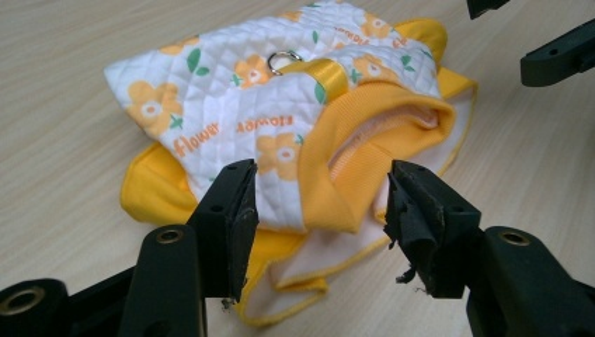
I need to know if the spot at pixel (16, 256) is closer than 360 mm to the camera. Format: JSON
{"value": true}

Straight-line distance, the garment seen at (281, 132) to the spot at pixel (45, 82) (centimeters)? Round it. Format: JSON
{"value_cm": 17}

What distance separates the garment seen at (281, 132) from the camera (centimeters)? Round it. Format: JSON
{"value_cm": 16}

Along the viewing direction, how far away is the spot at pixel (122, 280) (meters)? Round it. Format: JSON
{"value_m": 0.06}

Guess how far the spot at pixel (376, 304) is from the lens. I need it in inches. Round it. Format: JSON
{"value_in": 6}

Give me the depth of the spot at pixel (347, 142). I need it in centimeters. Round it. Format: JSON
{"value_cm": 17}

